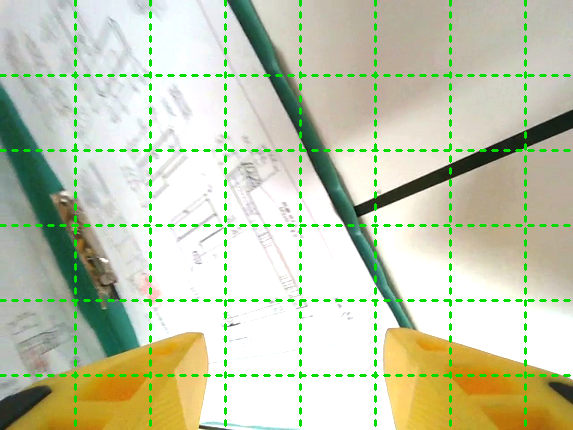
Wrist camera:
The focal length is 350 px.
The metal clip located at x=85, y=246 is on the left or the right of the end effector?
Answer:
left
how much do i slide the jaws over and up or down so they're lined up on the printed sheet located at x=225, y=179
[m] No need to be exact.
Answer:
left 0.03; up 0.02
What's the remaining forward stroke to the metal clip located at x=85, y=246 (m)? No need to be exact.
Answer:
0.15
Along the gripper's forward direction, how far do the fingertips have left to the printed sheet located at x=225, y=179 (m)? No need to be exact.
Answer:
0.08
